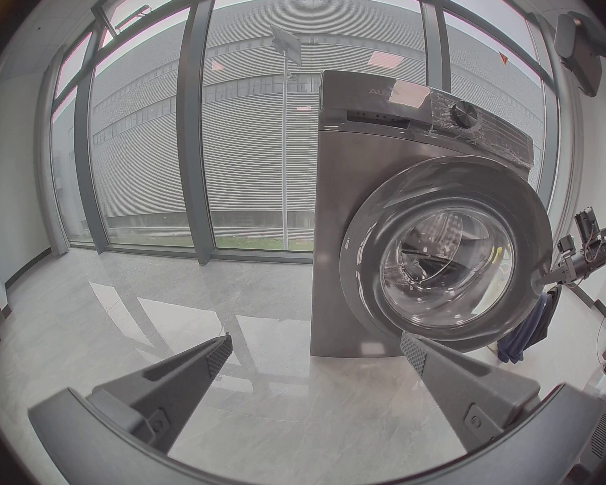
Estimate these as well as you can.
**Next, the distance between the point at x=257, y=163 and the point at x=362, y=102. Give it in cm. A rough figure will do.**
approx 90cm

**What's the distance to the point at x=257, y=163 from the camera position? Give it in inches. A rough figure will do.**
I'd estimate 41in.

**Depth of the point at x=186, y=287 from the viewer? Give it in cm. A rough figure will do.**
97cm, roughly.

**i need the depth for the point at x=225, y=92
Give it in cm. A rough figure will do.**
The point at x=225, y=92 sits about 87cm away.

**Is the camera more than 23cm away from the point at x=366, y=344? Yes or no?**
Yes

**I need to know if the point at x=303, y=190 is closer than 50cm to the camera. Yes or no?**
No

